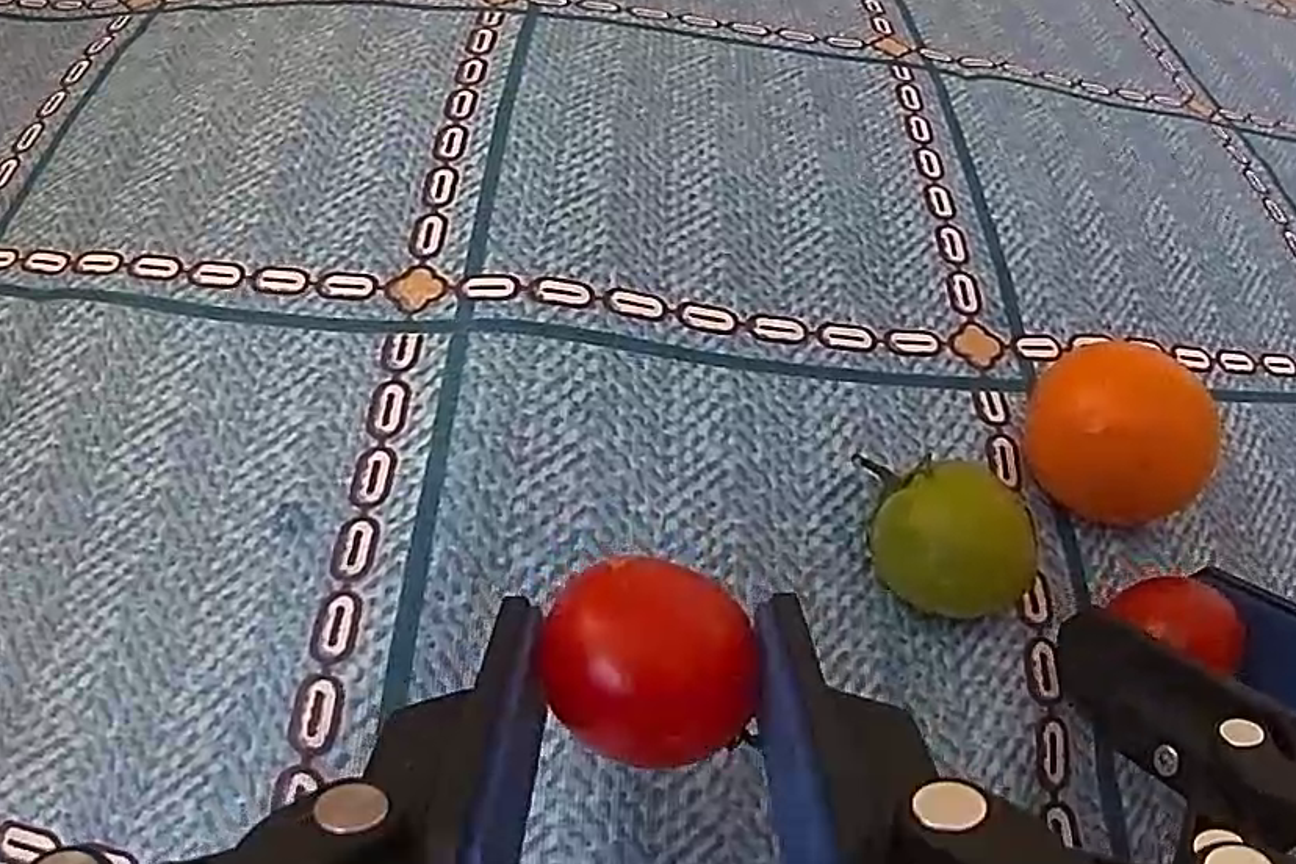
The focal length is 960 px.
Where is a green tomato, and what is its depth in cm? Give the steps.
Position in the image: (950, 536)
Opposite edges: (949, 460), (949, 615)
Size in the image = 615 - 460 = 155 px
Actual size ≈ 2.7 cm
Distance = focal length · actual size / size in the image = 960 · 2.7 / 155 = 16.7 cm
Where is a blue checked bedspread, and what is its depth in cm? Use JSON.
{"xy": [271, 268], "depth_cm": 20.6}
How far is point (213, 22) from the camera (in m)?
0.269
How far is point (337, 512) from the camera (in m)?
0.168
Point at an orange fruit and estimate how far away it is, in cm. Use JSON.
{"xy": [1115, 423], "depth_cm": 16.9}
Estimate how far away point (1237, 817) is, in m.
0.097
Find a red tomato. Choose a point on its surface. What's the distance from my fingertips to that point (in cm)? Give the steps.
Where the fingertips would meet: pixel (647, 629), depth ≈ 13.1 cm
Red tomato: pixel (645, 656), depth ≈ 10.7 cm
Ahead = object depth - fingertip depth = 10.7 - 13.1 = -2.4 cm
Right of the fingertips ≈ 0.0 cm
Down from the fingertips ≈ -0.3 cm
Straight-line distance = √(ahead² + right² + down²) = √((-2.4)² + 0.0² + (-0.3)²) = 2.4 cm
